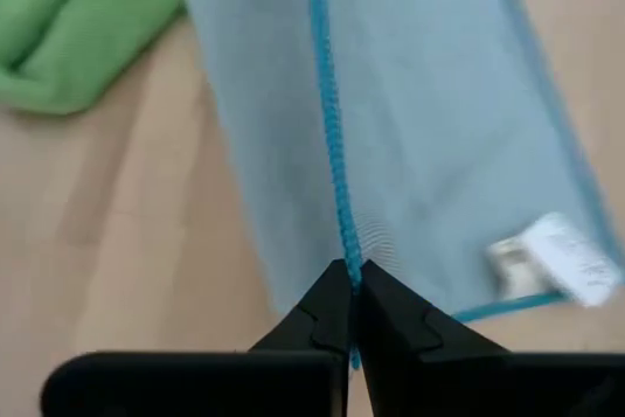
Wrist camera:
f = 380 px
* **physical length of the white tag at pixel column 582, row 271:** 2.2 in.
